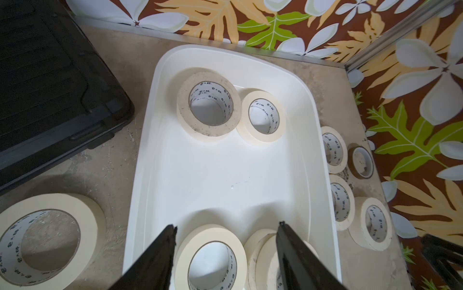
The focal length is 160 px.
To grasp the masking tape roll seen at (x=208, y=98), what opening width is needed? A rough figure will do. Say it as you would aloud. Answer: twelve centimetres
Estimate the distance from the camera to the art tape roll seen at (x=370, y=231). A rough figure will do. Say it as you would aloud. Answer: forty-two centimetres
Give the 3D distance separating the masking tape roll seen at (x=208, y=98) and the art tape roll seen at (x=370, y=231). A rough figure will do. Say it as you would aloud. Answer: fifty-two centimetres
